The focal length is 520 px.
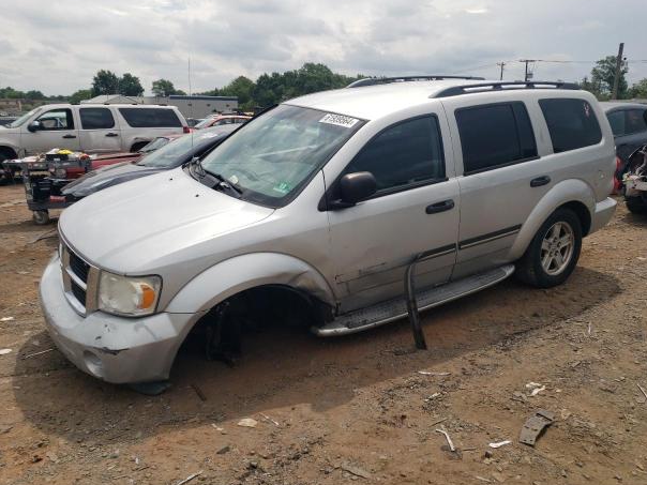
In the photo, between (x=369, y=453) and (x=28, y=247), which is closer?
(x=369, y=453)

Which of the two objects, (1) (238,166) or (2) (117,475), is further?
(1) (238,166)

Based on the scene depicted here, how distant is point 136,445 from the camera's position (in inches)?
111

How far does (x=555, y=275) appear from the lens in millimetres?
4966

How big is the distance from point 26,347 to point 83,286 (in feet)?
3.73

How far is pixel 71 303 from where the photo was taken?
11.0ft

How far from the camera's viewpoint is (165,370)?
313 cm

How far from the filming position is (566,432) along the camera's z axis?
2977 mm

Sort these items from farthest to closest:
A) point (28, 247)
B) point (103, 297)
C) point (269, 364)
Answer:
1. point (28, 247)
2. point (269, 364)
3. point (103, 297)

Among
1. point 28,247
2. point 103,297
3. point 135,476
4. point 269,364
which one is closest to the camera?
point 135,476

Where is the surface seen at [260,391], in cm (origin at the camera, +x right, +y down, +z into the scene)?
(-40, 95, 336)

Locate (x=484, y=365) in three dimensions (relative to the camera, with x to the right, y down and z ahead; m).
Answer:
(1.14, 0.87, 3.70)

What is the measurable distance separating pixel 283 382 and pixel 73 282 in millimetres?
1510

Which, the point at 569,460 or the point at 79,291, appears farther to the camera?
the point at 79,291

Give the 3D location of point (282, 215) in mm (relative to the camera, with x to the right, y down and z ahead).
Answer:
(-263, -171, 3342)

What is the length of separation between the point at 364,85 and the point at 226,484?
3.83 m

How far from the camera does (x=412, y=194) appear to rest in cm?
379

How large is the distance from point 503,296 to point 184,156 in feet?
14.9

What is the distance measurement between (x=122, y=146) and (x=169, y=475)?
1146cm

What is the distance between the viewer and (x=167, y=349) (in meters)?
3.05

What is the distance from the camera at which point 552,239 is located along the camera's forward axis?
485 cm

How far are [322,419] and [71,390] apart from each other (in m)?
1.62

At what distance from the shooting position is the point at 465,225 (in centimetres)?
408
